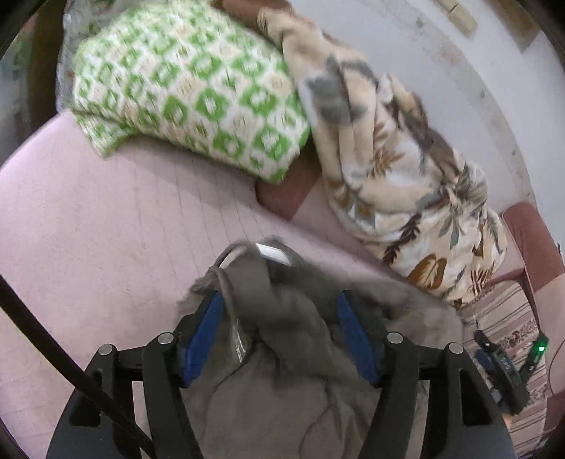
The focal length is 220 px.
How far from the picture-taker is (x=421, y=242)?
46.1 centimetres

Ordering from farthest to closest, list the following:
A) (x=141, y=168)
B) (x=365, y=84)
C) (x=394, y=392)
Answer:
(x=365, y=84)
(x=141, y=168)
(x=394, y=392)

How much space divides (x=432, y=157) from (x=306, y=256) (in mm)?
394

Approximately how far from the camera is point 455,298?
0.53 m

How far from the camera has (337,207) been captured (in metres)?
0.41

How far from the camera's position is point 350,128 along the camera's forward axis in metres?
0.31

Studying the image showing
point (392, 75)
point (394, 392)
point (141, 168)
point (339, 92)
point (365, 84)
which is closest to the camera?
point (394, 392)

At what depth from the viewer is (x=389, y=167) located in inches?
16.36

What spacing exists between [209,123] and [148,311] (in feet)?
0.84

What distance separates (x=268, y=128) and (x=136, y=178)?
9.15 inches

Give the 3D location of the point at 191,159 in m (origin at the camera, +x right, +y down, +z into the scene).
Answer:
(-0.171, -0.133, 0.380)

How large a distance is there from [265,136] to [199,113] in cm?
9.7

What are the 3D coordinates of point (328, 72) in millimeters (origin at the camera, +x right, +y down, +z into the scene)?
(69, -233, 265)

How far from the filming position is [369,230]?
41.7cm

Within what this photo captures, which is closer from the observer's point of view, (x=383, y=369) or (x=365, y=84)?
(x=383, y=369)

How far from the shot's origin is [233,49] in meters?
0.23

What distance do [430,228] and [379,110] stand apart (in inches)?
11.87

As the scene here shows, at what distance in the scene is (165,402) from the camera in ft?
0.14

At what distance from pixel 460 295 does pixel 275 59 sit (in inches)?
31.52

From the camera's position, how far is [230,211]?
1.257 feet

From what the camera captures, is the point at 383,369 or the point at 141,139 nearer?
the point at 383,369

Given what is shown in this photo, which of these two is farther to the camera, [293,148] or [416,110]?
[416,110]

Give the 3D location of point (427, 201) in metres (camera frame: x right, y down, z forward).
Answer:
(0.327, -0.064, 0.420)
